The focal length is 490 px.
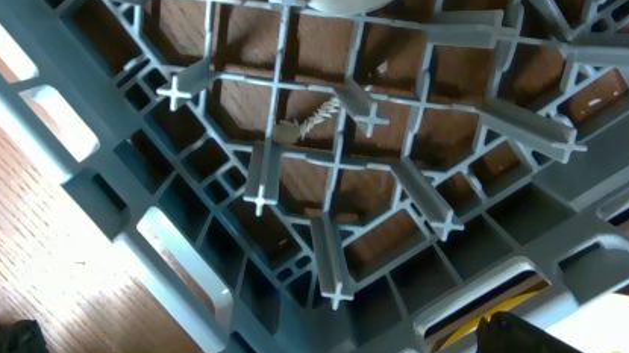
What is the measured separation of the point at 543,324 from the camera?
0.209 metres

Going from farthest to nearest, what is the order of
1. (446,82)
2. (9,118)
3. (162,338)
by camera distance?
(162,338) > (446,82) > (9,118)

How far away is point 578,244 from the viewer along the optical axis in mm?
225

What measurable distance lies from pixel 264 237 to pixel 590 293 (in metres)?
0.161

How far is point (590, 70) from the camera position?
26.8 centimetres

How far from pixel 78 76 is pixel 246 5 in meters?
0.089

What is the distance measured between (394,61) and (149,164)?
140mm

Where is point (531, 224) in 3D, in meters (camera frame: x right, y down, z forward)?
(0.106, 0.024, 0.258)

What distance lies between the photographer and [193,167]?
27.0 centimetres

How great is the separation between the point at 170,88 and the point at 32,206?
0.471 feet

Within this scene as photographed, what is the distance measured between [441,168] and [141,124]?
0.165m

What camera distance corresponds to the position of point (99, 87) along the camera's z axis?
233 millimetres

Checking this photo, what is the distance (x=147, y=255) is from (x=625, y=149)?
0.761ft

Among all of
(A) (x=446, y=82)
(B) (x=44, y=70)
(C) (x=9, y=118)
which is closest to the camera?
(C) (x=9, y=118)

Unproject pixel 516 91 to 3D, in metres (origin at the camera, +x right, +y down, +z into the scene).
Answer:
(0.106, -0.046, 0.277)

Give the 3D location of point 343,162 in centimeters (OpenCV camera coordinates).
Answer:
(1.4, -0.7, 26.9)

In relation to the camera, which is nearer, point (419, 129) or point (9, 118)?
point (9, 118)

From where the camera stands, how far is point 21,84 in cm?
18.4

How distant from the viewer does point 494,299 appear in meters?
0.239

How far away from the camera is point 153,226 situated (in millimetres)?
209

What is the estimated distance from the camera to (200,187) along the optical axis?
0.268 metres

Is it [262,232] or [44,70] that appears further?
[262,232]

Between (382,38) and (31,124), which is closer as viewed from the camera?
(31,124)
